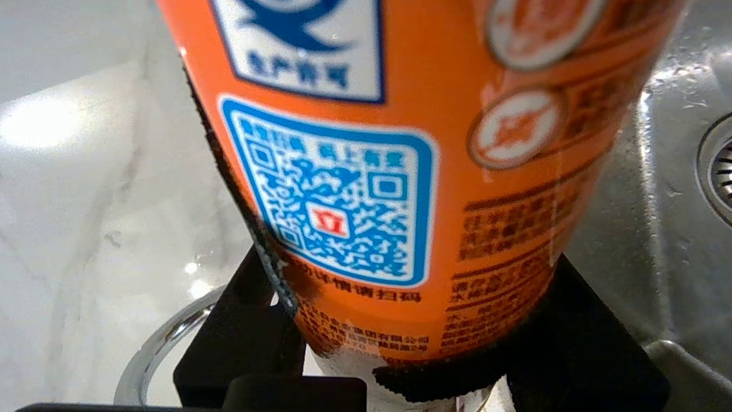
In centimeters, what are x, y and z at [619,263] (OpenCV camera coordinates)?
(27.5, 6.2, 44.0)

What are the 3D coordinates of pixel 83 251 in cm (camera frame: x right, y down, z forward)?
(-23.8, 3.8, 33.8)

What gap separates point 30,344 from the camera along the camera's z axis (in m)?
0.34

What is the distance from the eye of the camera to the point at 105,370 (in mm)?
359

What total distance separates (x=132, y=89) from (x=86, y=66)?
0.04 meters

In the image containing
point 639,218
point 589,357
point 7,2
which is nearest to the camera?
point 589,357

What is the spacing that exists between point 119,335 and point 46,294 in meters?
0.07

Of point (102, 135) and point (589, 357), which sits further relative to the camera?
point (102, 135)

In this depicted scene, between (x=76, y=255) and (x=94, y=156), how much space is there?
8.5 cm

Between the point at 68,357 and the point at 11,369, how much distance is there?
0.04m

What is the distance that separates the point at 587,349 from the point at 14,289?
16.60 inches

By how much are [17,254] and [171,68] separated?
19.7 centimetres

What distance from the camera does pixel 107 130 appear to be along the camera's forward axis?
327mm

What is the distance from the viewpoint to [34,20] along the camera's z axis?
30.1 cm

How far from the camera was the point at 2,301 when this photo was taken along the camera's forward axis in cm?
33.1

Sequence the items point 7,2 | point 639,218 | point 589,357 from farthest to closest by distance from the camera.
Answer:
point 639,218 → point 7,2 → point 589,357

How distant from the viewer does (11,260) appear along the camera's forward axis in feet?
1.07

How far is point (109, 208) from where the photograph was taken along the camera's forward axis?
33.8 centimetres

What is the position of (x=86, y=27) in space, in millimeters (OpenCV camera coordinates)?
(-217, -138, 312)

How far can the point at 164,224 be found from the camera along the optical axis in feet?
1.16

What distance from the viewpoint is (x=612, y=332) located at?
0.07 metres

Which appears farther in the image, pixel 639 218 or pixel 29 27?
pixel 639 218
